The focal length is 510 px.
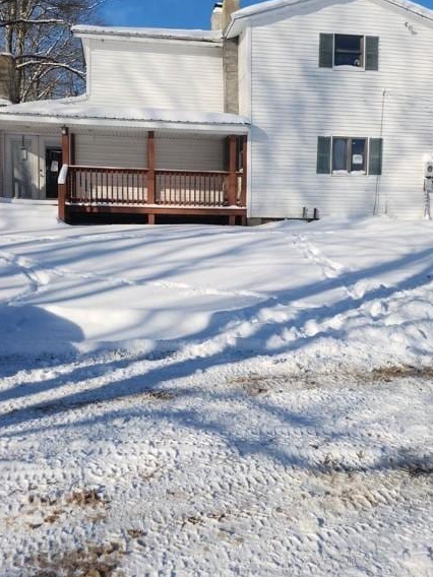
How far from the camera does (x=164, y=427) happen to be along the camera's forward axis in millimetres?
3592

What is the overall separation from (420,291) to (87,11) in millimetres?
21292

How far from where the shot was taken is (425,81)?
14.9 m

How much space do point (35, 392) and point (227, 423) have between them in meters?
1.65

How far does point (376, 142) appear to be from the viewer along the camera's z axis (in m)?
14.9

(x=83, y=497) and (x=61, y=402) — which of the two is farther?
(x=61, y=402)

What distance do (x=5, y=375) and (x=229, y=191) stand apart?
1069 cm

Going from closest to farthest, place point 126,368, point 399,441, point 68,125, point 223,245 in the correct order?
point 399,441, point 126,368, point 223,245, point 68,125

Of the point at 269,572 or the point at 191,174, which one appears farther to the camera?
the point at 191,174

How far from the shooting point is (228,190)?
14690 mm

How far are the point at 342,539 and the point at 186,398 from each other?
1.89 metres

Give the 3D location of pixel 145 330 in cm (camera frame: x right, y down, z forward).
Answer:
(-79, 47, 584)

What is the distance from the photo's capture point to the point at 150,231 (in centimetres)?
1182

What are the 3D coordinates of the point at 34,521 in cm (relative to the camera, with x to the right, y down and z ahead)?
(-89, 113, 261)

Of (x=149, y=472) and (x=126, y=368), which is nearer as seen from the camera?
(x=149, y=472)

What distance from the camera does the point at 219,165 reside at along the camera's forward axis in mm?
16330

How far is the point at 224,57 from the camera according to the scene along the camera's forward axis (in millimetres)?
15736

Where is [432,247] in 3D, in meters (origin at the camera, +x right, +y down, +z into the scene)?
(4.42, -0.85, 10.36)

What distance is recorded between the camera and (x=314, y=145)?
14776 mm

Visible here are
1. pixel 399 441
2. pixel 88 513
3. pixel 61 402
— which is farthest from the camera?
pixel 61 402

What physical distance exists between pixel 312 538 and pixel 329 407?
157 cm

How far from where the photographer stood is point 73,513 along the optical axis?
2.66m

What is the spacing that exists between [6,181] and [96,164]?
2814 millimetres
